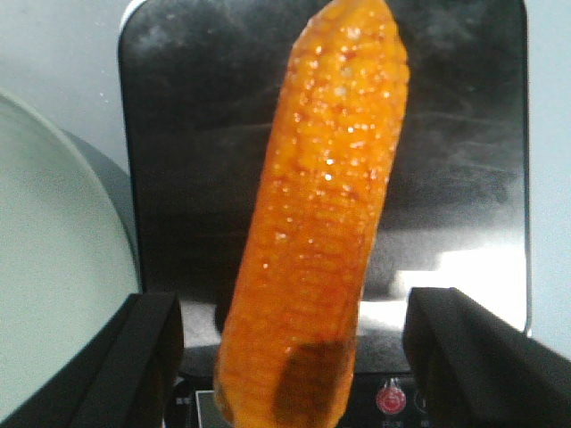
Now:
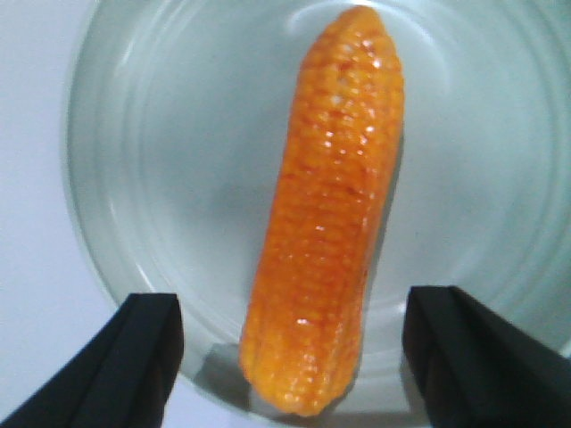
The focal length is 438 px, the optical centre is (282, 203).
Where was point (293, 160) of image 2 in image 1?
moved
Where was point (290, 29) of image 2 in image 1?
out of view
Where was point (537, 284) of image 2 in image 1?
hidden
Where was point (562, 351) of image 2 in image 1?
hidden
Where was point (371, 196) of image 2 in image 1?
moved
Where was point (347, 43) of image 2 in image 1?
moved
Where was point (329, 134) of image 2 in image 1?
moved
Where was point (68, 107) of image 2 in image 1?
out of view
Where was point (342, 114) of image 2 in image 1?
moved
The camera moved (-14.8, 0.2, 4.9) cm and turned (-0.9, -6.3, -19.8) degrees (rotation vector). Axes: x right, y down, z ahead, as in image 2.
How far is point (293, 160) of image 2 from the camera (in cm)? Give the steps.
Same point in image 1: it moved, so can't triangulate
Depth by eye ≈ 13.5 cm
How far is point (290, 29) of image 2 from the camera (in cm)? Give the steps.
Same point in image 1: out of view, so can't triangulate
Depth by eye ≈ 16.5 cm
